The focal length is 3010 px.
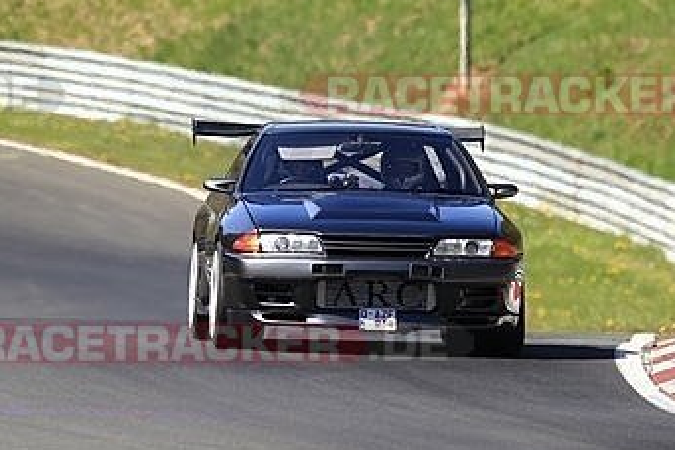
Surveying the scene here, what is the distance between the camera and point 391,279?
1824cm

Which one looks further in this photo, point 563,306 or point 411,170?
point 563,306

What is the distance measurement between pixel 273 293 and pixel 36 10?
82.5ft

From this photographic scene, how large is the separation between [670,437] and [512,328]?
10.9 feet

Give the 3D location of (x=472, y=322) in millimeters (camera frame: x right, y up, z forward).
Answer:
(831, -600, 18578)

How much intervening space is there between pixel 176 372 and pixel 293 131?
6.81ft

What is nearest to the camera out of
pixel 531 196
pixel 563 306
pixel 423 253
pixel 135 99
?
pixel 423 253

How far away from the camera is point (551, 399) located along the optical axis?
1750 cm

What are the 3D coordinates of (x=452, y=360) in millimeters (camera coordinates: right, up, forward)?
(739, -866, 19363)

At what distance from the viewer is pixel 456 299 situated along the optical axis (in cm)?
1840

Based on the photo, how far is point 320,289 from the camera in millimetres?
18233

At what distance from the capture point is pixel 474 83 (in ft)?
122

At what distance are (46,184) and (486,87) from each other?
22.4ft

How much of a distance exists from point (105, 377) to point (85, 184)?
14239 millimetres

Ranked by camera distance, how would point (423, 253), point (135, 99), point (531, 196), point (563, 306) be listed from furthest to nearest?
1. point (135, 99)
2. point (531, 196)
3. point (563, 306)
4. point (423, 253)

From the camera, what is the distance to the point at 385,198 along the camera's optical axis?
18.8 meters

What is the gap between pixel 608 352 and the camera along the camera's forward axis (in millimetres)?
20367

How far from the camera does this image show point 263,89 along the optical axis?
114 feet

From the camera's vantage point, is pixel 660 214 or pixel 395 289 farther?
pixel 660 214

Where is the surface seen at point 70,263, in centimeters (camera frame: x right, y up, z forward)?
(-243, -35, 2730)

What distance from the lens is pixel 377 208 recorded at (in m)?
18.5

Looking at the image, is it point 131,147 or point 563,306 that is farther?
point 131,147

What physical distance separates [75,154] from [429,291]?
1690cm
